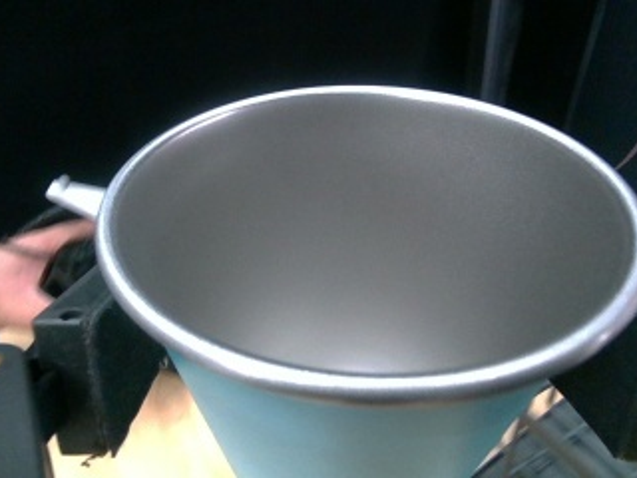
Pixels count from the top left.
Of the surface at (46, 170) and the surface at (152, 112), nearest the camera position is the surface at (46, 170).
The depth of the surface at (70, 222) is 30 centimeters.
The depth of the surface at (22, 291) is 26 centimeters.
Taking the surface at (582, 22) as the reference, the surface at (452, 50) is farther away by 20 centimeters.
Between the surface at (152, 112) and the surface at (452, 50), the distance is 99 centimeters.
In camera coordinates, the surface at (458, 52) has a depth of 141 centimeters.
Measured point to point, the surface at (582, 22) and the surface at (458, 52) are 34 centimeters apart.
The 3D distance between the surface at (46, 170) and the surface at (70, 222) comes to 52 centimeters.
